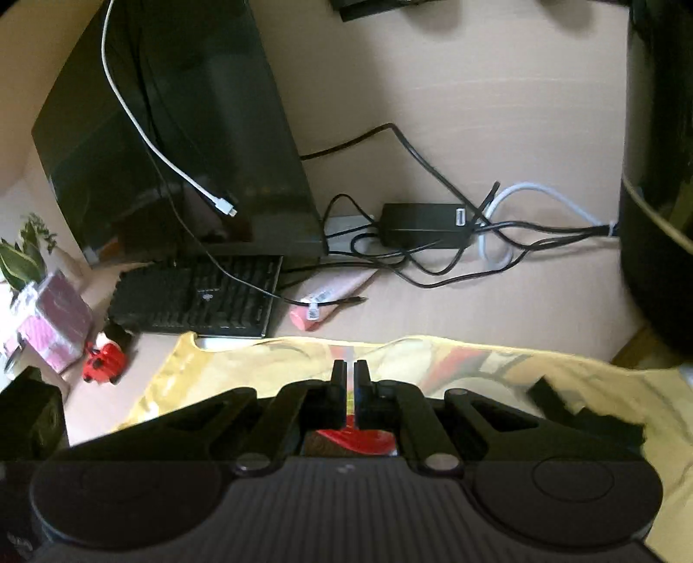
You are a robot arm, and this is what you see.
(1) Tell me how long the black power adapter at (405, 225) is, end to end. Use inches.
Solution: approximately 3.9 inches
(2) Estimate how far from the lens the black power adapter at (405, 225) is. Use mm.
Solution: approximately 323 millimeters
